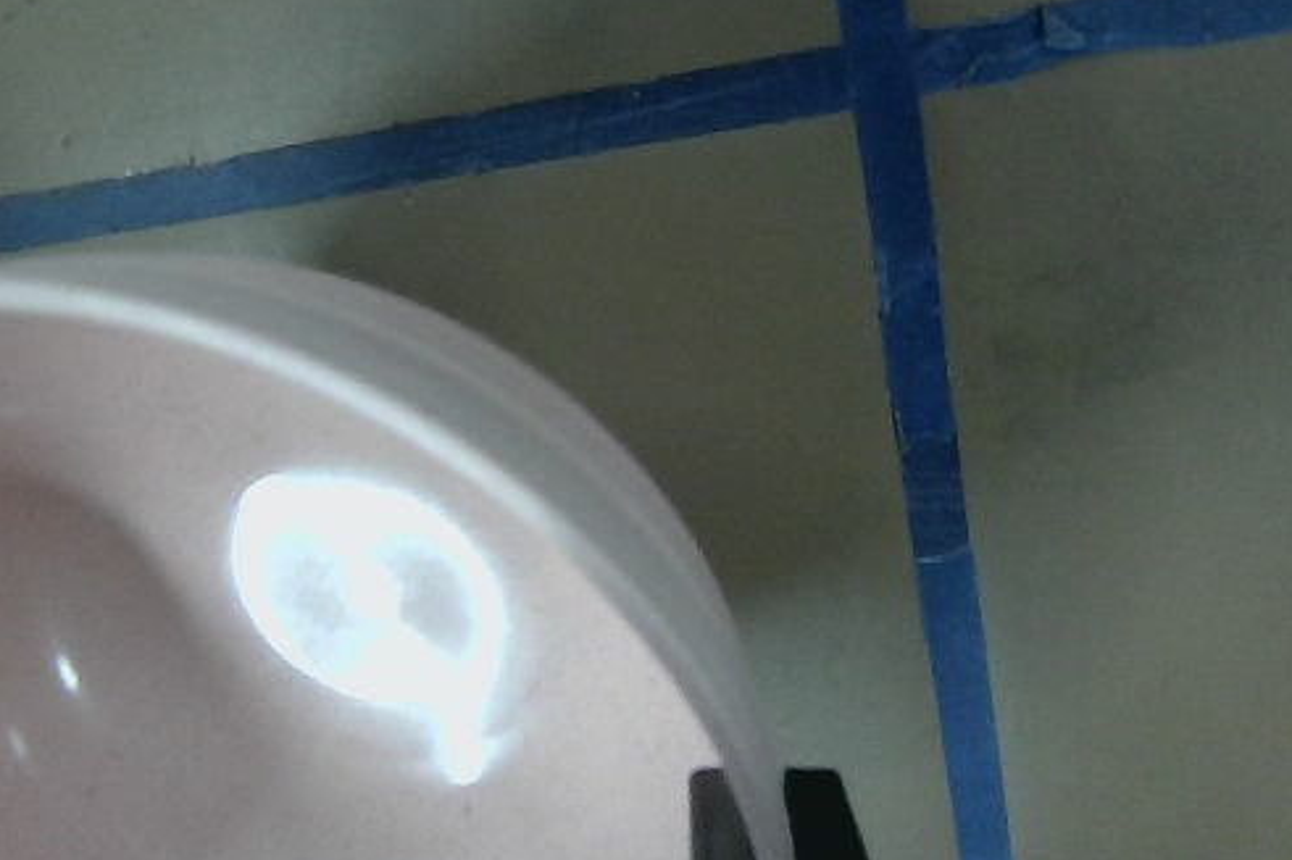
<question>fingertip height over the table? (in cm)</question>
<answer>I'd estimate 6.5 cm.</answer>
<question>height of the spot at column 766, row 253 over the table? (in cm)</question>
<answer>It's 0.0 cm up.</answer>
